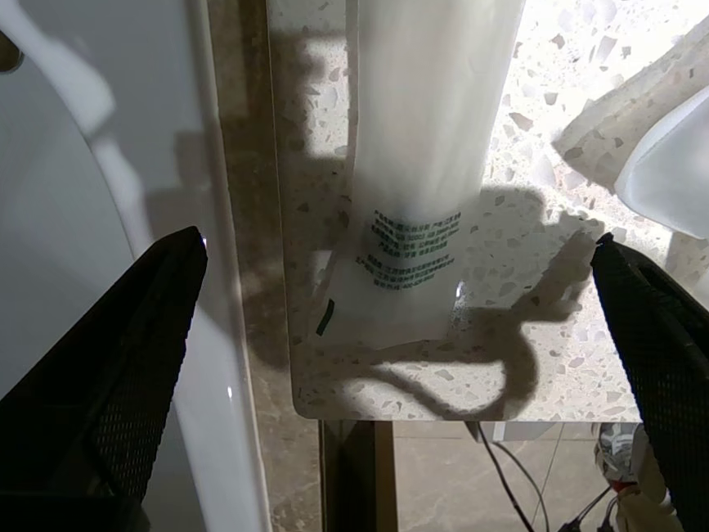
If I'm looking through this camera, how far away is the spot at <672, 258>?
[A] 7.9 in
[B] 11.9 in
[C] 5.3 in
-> C
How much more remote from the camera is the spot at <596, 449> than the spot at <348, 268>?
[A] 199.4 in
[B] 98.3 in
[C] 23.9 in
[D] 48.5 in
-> D
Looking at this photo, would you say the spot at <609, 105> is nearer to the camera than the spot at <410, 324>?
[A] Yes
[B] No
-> A
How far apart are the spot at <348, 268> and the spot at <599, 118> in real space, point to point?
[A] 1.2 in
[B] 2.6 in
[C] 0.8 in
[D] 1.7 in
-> B
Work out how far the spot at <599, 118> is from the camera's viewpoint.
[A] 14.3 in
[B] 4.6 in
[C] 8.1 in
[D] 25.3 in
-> B
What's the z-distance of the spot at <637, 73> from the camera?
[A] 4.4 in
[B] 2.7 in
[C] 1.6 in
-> A
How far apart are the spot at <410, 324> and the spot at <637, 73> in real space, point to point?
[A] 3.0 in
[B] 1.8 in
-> A
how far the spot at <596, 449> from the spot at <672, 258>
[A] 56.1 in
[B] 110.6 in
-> A
